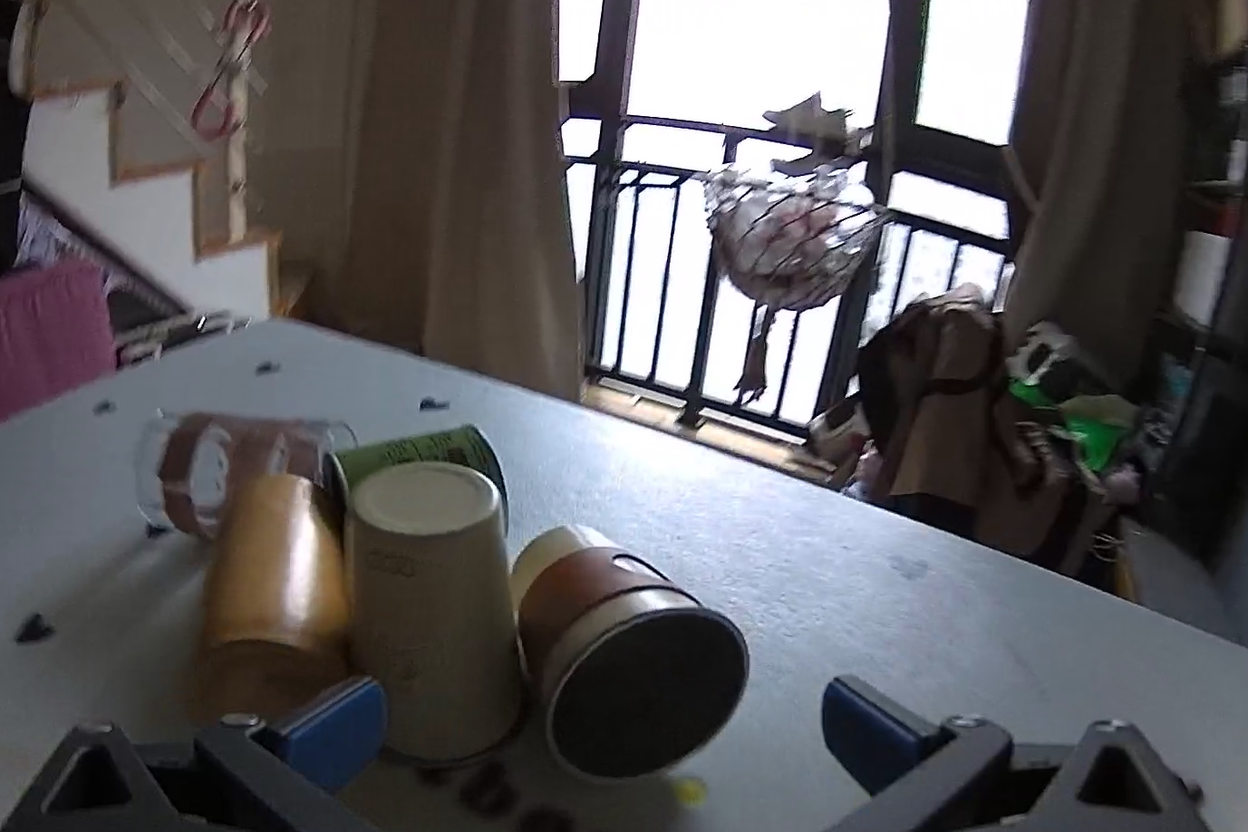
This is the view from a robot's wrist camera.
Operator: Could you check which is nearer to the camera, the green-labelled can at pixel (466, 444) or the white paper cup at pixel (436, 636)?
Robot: the white paper cup
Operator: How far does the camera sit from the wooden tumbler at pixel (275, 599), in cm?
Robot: 22.7 centimeters
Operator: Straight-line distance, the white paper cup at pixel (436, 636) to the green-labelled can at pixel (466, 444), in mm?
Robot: 132 millimeters
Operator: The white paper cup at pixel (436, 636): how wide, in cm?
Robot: 5.9 centimeters
